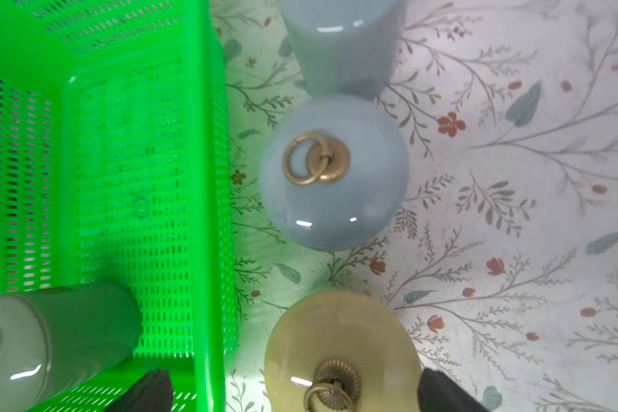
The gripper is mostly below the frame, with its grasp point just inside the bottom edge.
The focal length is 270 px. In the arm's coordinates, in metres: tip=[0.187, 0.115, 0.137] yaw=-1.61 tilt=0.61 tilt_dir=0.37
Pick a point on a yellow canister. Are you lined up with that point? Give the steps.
Yellow canister: at (342, 374)
Going straight down, the gripper lands at: (316, 354)
Gap right in the image ≈ 0.013 m
Gap up in the image ≈ -0.005 m
Image right, in the arm's axes = (cos(yaw), sin(yaw)) = (cos(-1.61), sin(-1.61)) = (-0.039, -0.999)
Image up, in the arm's axes = (-sin(yaw), cos(yaw)) = (0.999, -0.039)
Move = gap right * image right + gap up * image up = 0.013 * (-0.039, -0.999) + (-0.005) * (0.999, -0.039) = (-0.006, -0.013) m
Target = tip + move = (0.187, 0.115) + (-0.006, -0.013) = (0.181, 0.102) m
Distance to move = sqrt((-0.006)^2 + (-0.013)^2) = 0.014 m
Lined up (within 0.02 m)? 0.014 < 0.02, so yes
